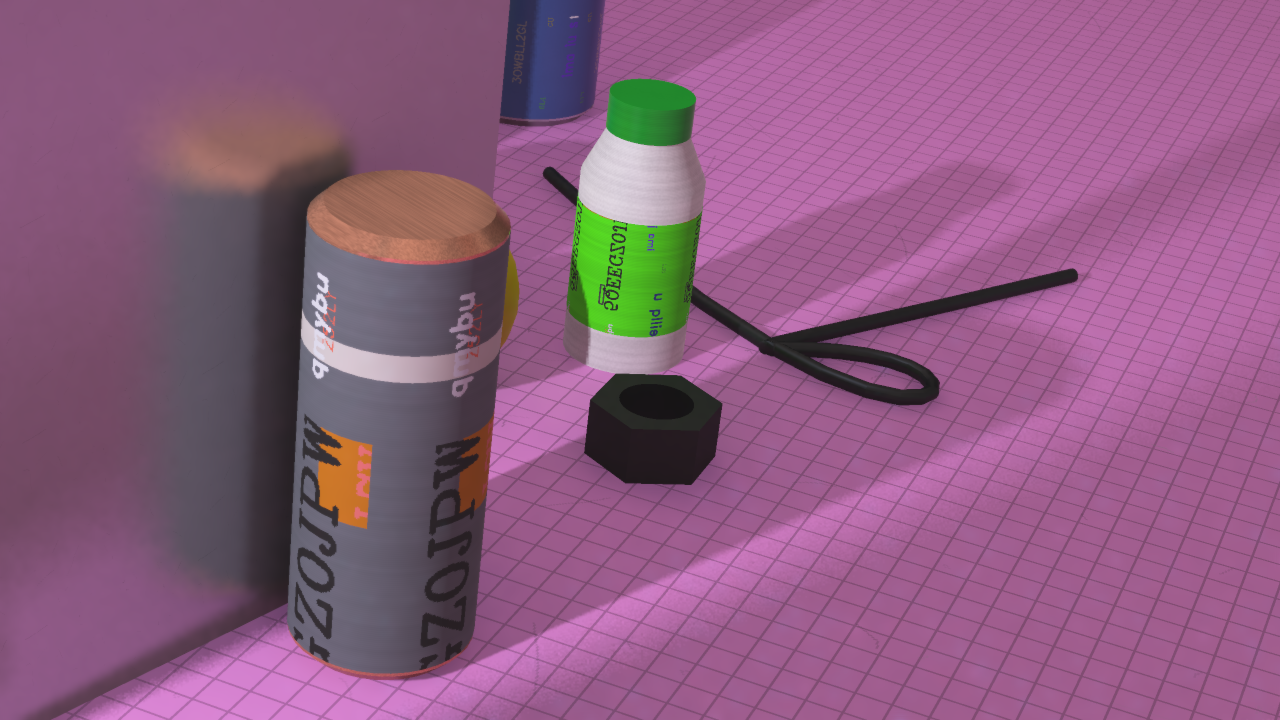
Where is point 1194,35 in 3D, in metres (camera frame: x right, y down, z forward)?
(0.298, -0.175, 1.261)

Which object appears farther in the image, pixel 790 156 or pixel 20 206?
pixel 790 156

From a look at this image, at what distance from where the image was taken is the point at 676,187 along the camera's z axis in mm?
804

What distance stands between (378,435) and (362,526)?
0.093 feet

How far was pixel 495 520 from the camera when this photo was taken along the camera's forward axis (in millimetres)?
732

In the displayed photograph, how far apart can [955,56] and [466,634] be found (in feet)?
2.01

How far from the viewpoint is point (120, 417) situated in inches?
23.46

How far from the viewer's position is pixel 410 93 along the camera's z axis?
638mm

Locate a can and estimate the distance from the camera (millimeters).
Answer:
(394, 420), 608 millimeters

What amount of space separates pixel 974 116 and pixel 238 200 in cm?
57.7

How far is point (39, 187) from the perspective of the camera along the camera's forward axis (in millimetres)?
547

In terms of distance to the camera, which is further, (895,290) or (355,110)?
(895,290)

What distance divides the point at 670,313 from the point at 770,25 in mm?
407

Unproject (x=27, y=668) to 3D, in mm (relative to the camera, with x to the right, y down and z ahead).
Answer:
(-158, 79, 603)

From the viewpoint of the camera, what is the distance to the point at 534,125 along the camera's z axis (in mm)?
1035

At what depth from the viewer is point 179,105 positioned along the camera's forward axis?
0.57 m

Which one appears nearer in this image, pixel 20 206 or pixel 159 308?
pixel 20 206

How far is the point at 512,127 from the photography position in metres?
1.03
